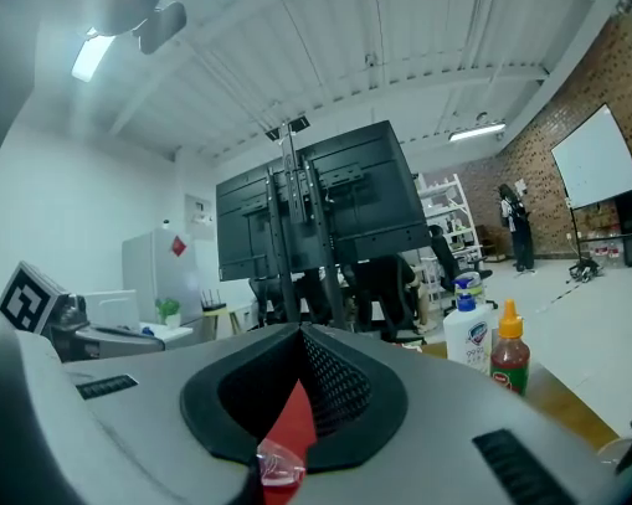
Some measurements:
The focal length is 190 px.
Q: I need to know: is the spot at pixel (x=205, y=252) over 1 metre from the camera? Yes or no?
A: yes
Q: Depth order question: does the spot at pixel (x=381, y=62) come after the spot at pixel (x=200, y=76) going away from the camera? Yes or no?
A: yes
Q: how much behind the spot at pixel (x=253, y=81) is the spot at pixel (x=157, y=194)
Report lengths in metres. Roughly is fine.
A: 0.4
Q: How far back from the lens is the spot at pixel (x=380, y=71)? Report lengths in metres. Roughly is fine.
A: 1.6
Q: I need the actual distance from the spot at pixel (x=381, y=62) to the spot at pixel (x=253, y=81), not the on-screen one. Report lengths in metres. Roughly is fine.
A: 1.5
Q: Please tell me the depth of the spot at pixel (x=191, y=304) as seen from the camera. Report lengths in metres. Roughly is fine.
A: 1.6
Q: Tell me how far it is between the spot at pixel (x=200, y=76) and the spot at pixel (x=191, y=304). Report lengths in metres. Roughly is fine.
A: 2.3
